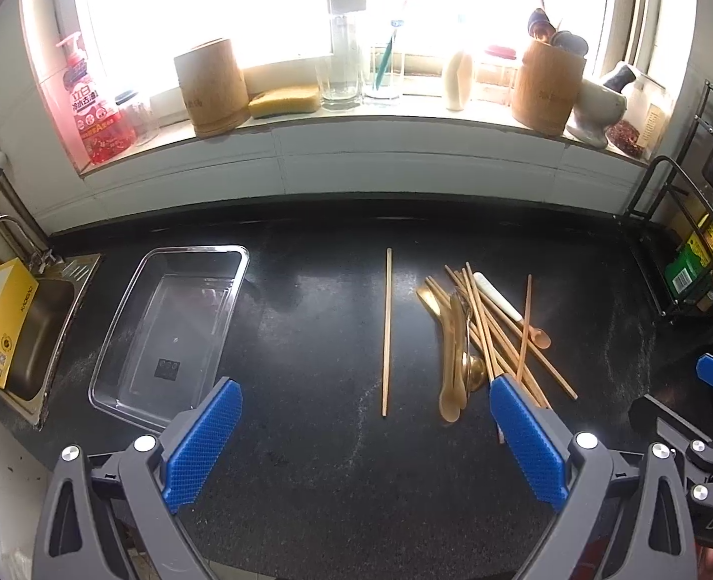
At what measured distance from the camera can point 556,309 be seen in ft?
1.250

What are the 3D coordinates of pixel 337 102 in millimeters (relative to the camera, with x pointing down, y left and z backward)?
(-266, 28, -380)

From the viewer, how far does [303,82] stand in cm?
38.2

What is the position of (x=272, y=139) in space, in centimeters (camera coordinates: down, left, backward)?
(-22.0, 12.4, -40.1)

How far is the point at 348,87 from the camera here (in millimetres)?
372

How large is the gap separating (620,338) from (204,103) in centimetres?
70.6

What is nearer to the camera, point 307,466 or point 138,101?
point 307,466

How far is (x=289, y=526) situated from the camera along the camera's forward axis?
247mm

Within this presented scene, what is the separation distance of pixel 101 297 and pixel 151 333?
193 millimetres

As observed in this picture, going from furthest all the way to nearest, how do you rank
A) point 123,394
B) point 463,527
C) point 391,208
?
point 391,208, point 123,394, point 463,527

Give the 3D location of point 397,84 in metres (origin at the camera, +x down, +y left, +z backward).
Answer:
(-0.293, -0.058, -0.367)

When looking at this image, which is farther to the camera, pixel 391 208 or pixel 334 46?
pixel 391 208

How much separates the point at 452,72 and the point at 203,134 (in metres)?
0.367

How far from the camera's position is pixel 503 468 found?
270 mm

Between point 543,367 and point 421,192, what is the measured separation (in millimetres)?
321

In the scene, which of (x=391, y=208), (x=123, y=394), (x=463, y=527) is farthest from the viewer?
(x=391, y=208)

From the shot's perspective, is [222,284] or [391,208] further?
[391,208]

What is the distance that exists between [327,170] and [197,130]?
21.6 cm

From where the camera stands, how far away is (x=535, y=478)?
0.065m

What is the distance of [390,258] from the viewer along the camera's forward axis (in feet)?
1.459

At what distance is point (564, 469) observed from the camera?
55 millimetres

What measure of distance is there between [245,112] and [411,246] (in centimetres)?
32.6

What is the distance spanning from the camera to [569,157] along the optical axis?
1.233 feet
